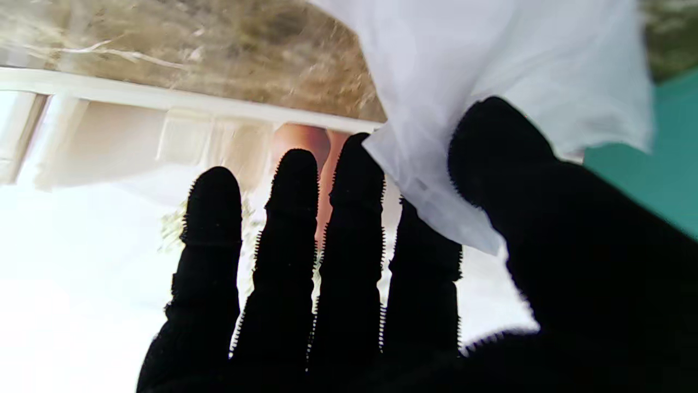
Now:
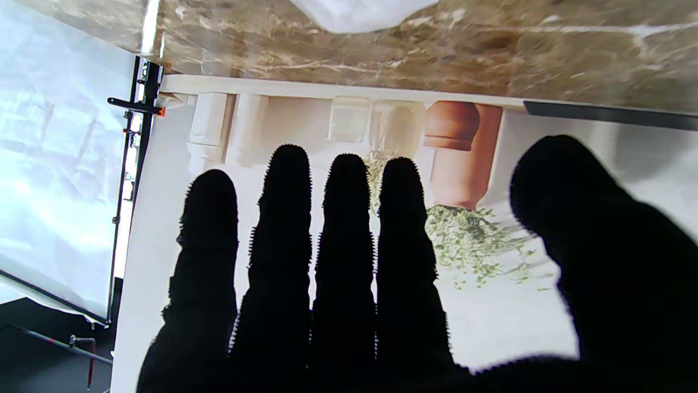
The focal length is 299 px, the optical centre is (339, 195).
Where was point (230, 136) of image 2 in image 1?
[29, 148]
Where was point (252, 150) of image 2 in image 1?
[54, 167]
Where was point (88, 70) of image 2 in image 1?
out of view
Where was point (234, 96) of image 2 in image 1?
[45, 97]
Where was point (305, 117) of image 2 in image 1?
[134, 130]
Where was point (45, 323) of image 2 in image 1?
out of view
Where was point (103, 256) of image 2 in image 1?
out of view
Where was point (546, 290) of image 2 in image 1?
hidden
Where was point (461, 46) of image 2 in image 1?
[249, 27]
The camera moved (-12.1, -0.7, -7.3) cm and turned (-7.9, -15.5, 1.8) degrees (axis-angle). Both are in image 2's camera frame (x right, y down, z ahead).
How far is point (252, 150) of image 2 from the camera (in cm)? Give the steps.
Same point in image 1: (54, 167)
Lens distortion: small
With the camera's turn undone = (54, 167) rotated by (7.9, 15.5, -1.8) degrees = (175, 140)
Disparity in x = 175 − 252 = -77 px
Pixels from centre = 175 − 339 = -164 px
Depth = (focal length × move right − pixels from centre × move ahead) ÷ disparity = (299 × (-12.1) − (-164) × (-7.3)) ÷ (-77) = (-3617.9 − 1197.2) ÷ (-77) = -4815.1 ÷ (-77) = 62.5 cm
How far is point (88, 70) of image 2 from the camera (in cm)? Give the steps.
Same point in image 1: out of view, so can't triangulate
Estimated depth ≈ 136.5 cm
